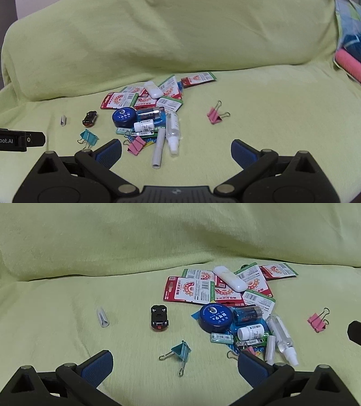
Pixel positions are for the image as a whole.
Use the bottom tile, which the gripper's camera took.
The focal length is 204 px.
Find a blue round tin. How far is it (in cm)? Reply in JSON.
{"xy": [215, 316], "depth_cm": 36.8}
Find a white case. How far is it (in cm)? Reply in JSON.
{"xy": [228, 279], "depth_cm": 47.9}
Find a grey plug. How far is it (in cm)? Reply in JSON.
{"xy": [102, 316], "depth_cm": 38.5}
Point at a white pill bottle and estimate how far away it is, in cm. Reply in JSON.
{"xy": [251, 331], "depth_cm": 33.7}
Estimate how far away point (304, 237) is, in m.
0.514
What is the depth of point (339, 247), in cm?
51.9
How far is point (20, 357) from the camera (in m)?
0.312
